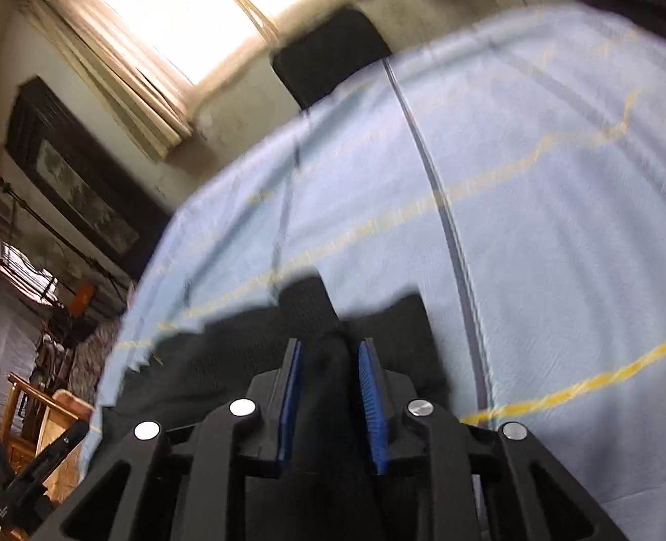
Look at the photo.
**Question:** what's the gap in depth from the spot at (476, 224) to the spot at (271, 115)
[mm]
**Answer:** 1018 millimeters

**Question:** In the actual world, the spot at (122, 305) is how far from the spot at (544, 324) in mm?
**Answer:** 2790 millimeters

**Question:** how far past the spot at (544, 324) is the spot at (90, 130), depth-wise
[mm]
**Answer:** 1050 millimeters

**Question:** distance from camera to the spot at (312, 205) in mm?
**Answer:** 301 millimeters

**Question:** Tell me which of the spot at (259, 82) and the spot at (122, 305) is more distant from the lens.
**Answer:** the spot at (122, 305)

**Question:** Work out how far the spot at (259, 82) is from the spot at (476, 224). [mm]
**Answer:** 1232 millimeters

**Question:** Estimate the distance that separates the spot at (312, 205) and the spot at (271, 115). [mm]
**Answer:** 1096 millimeters

